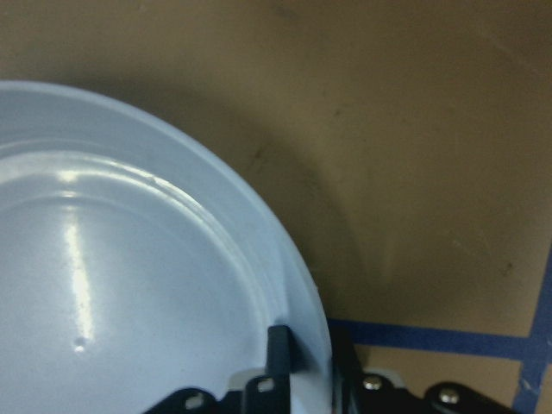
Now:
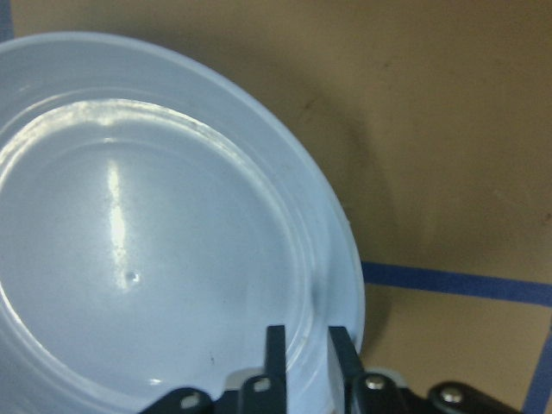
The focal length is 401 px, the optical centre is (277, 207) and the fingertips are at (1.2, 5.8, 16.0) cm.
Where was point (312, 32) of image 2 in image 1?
[261, 79]
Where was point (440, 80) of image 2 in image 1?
[392, 128]
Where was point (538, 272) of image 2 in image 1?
[502, 325]
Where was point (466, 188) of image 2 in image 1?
[424, 238]
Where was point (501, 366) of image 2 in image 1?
out of view
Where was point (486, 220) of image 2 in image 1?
[446, 271]
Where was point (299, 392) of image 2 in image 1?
out of view
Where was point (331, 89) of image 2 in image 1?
[282, 137]
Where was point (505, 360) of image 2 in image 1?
out of view
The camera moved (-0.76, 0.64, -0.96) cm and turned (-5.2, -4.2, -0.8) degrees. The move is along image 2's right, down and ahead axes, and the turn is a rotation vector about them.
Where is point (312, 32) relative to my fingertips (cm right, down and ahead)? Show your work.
Same point in image 1: (261, 79)
Lens distortion: small
With the camera's turn undone = (261, 79) rotated by (5.2, 4.2, 0.8) degrees = (292, 38)
Shift in x = 292 - 312 = -20 px
Pixels from centre = 292 - 277 = 15 px
Depth = (focal length * move right - pixels from centre * move ahead) / shift = (401 * (-0.76) - 15 * (-0.96)) / (-20) = (-304.76 - (-14.4)) / (-20) = -290.36 / (-20) = 14.5 cm
Right of the camera = (x - centre x) * depth / focal length = (312 - 277) * 14.5 / 401 = 1.3 cm
Down from the camera = (y - centre y) * depth / focal length = (32 - 207) * 14.5 / 401 = -6.3 cm
From the fingertips = (right, down, depth) - fingertips = (1.3, -6.3, 14.5) - (1.2, 5.8, 16.0) = (0.1, -12.1, -1.5) cm
Would closing now pinch that exact spot? no
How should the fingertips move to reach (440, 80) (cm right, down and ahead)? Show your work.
Same point in image 1: (392, 128)
Lens distortion: small
With the camera's turn undone = (392, 128) rotated by (5.2, 4.2, 0.8) degrees = (429, 89)
Shift in x = 429 - 440 = -11 px
Pixels from centre = 429 - 277 = 152 px
Depth = (focal length * move right - pixels from centre * move ahead) / shift = (401 * (-0.76) - 152 * (-0.96)) / (-11) = (-304.76 - (-145.92)) / (-11) = -158.84 / (-11) = 14.4 cm
Right of the camera = (x - centre x) * depth / focal length = (440 - 277) * 14.4 / 401 = 5.9 cm
Down from the camera = (y - centre y) * depth / focal length = (80 - 207) * 14.4 / 401 = -4.6 cm
From the fingertips = (right, down, depth) - fingertips = (5.9, -4.6, 14.4) - (1.2, 5.8, 16.0) = (4.7, -10.4, -1.6) cm
Would closing now pinch that exact spot? no
